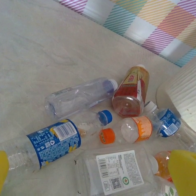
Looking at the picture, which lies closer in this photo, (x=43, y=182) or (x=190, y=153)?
(x=190, y=153)

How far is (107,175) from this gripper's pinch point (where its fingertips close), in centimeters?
19.5

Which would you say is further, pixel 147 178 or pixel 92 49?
pixel 92 49

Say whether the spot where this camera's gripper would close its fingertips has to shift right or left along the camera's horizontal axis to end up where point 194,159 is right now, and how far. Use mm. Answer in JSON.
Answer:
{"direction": "right", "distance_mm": 52}

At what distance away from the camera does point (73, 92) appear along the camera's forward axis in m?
0.316

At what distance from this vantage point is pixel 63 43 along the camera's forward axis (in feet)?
1.461

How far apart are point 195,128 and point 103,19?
0.460 meters

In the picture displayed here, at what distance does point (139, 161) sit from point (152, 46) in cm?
49.5

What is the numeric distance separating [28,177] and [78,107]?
0.149 m

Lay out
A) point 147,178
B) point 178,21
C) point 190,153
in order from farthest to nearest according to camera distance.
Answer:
point 178,21 > point 147,178 > point 190,153

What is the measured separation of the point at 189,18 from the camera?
56.0cm

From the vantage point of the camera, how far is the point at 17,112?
11.56 inches

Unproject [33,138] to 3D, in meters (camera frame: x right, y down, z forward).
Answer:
(-0.096, 0.060, 0.234)

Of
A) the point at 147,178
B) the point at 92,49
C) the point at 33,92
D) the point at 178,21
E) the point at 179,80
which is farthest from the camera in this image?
the point at 178,21

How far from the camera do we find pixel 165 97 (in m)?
0.457

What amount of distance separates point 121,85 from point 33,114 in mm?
213

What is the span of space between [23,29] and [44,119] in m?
0.257

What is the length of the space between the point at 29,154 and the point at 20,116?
9.6cm

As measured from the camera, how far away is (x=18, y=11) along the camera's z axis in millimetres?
427

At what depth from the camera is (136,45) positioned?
2.037 ft

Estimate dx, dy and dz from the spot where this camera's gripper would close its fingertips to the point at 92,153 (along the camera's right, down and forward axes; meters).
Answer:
(-0.005, 0.060, 0.181)

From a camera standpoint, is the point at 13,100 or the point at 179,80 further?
the point at 179,80

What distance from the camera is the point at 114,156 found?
284 millimetres

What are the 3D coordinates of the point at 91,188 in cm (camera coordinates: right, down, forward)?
(-1.0, 14.1, 24.7)

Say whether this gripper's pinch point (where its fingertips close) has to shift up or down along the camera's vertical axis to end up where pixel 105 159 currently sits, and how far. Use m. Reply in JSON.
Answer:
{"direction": "down", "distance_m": 0.069}

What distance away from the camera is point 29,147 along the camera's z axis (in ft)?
0.745

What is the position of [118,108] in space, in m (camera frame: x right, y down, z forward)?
(0.048, 0.026, 0.391)
